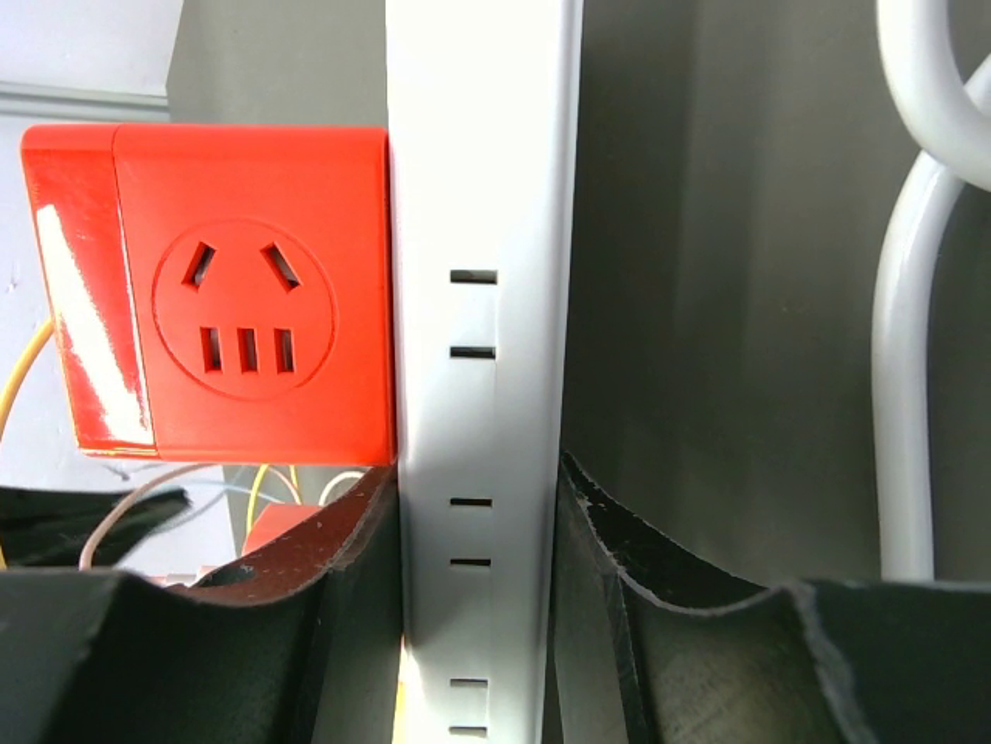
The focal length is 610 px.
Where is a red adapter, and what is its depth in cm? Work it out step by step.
Location: (214, 256)
Endpoints: (48, 294), (389, 294)
Size in the image = 389 - 48 = 341 px
Actual size ~ 6.0 cm
Depth = focal length * actual size / size in the image = 610 * 6.0 / 341 = 10.7 cm
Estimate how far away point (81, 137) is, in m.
0.098
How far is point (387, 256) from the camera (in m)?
0.104
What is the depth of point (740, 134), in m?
0.118
